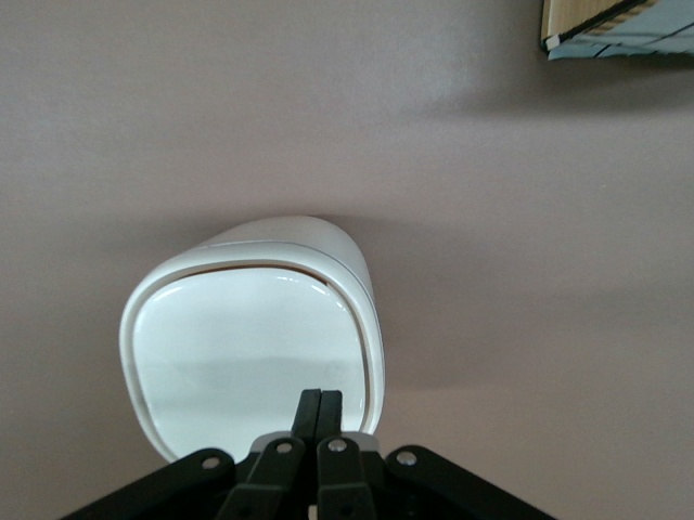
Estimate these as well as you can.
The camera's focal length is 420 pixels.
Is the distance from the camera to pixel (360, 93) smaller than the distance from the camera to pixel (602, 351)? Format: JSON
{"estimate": true}
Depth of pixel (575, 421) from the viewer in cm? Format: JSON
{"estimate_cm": 36.8}
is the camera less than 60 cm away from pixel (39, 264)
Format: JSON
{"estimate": true}
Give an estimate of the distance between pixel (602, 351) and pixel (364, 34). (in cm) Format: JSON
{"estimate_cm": 31.6}
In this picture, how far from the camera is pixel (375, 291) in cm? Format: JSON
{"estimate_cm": 34.1}
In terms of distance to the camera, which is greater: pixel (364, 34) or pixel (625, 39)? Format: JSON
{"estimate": "pixel (364, 34)"}
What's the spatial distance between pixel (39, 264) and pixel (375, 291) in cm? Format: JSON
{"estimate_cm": 27.8}
